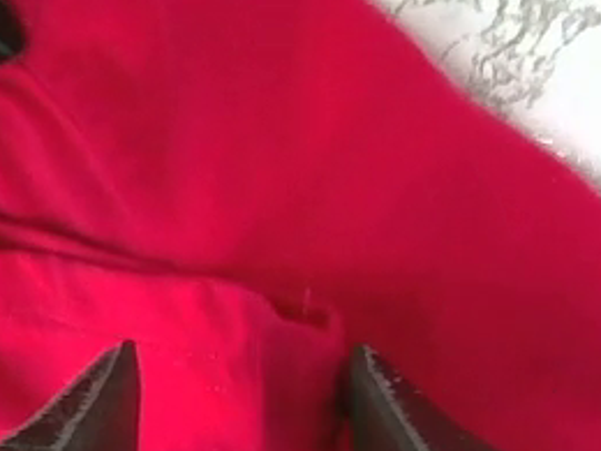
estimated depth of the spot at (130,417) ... 13 cm
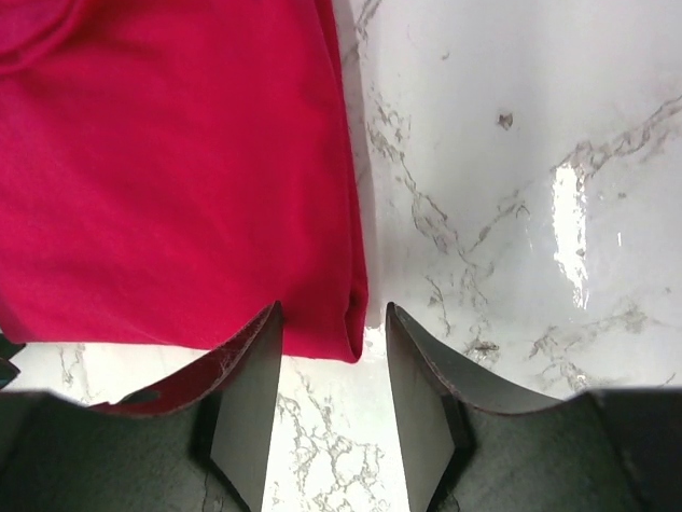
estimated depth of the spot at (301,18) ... 13 cm
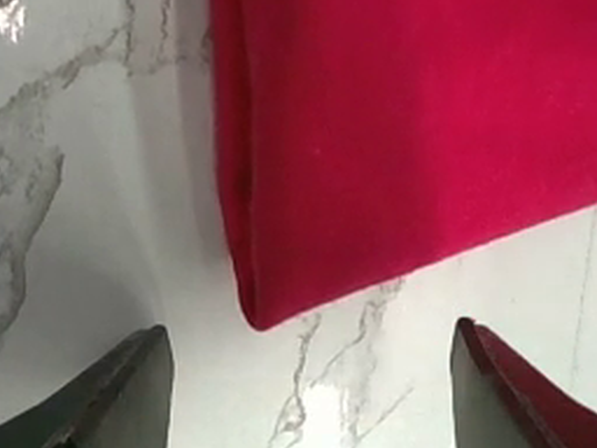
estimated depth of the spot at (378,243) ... 15 cm
